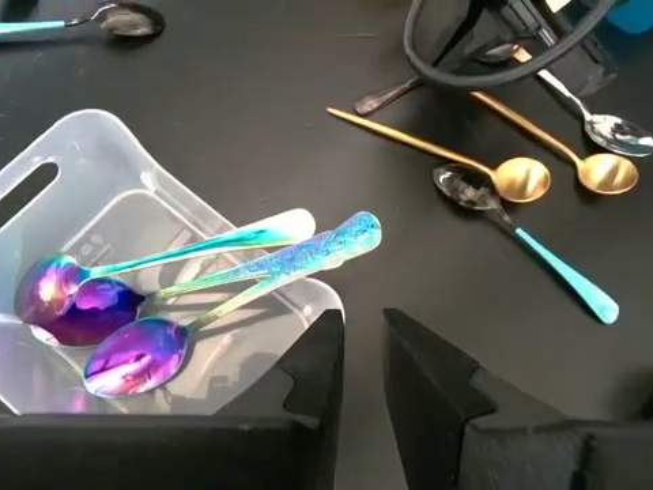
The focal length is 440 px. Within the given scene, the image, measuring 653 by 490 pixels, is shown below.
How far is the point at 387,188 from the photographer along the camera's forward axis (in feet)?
1.099

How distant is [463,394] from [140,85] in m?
0.356

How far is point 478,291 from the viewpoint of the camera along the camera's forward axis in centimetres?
31.8

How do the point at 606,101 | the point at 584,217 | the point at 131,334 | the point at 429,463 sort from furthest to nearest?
1. the point at 606,101
2. the point at 584,217
3. the point at 131,334
4. the point at 429,463

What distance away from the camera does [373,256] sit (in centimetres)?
31.9

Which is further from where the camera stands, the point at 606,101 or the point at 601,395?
the point at 606,101

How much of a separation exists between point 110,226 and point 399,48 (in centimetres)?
27.0

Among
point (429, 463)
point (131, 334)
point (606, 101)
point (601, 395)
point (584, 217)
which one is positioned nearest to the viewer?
point (429, 463)

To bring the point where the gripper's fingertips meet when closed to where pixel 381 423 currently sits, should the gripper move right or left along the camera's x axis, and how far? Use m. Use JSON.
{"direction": "right", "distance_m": 0.028}

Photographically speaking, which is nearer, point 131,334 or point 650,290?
point 131,334

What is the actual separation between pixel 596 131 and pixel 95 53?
0.407 meters

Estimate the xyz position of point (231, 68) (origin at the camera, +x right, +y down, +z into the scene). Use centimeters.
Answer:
(-7.6, -14.2, 35.4)

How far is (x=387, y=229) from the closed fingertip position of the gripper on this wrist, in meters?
0.222

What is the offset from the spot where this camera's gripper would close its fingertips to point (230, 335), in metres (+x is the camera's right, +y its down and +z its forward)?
(-0.073, 0.041, 0.185)

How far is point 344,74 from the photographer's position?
14.21 inches

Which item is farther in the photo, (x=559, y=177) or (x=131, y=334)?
(x=559, y=177)

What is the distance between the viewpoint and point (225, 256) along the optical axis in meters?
0.301

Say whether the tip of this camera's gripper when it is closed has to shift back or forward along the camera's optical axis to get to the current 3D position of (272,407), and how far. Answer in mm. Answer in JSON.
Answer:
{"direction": "back", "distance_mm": 50}

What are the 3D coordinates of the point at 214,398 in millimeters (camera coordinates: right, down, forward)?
(-73, 99, 282)

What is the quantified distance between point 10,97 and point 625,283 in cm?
48.6

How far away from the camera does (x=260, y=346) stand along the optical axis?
294 millimetres

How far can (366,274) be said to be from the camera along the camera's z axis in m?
0.315

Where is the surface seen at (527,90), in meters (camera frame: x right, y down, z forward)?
(0.168, -0.129, 0.371)

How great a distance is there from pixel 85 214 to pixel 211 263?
93mm

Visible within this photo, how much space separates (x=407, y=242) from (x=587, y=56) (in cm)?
16.1

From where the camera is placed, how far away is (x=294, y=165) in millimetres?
334

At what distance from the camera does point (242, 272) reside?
253 millimetres
